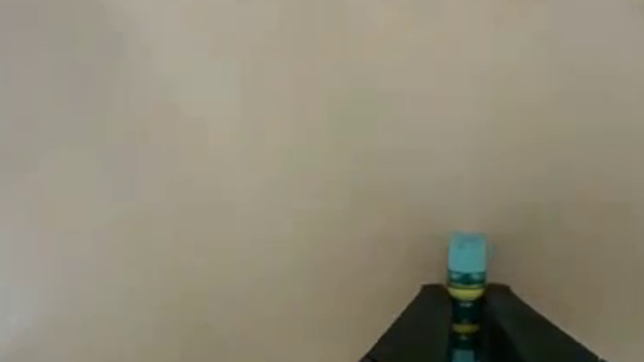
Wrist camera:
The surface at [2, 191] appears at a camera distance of 15 cm.
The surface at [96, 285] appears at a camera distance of 14 cm.
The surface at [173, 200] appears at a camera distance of 13 cm.
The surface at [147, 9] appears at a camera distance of 13 cm.
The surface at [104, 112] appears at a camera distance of 14 cm.
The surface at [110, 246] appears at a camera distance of 14 cm.
